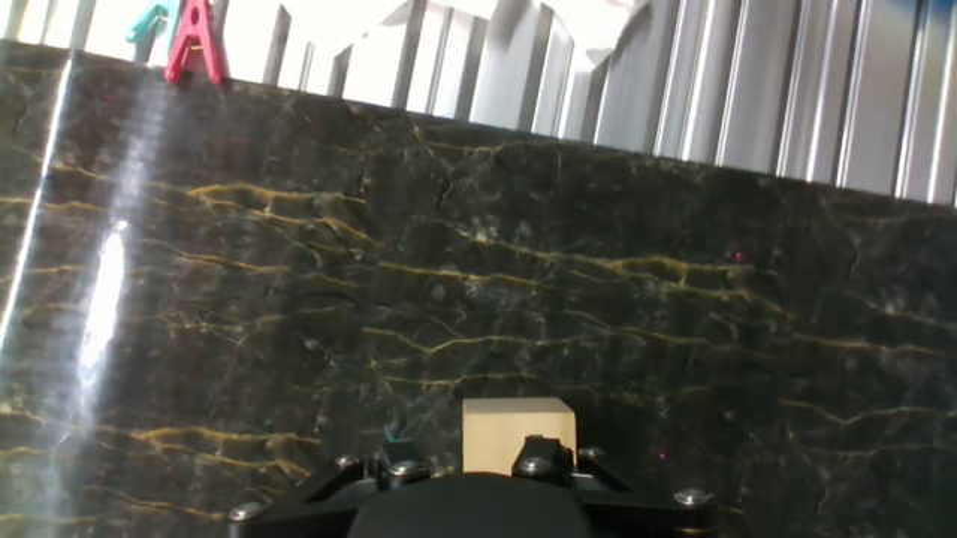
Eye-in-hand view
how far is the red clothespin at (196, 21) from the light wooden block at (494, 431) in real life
The red clothespin at (196, 21) lies at a distance from the light wooden block at (494, 431) of about 29.7 cm.
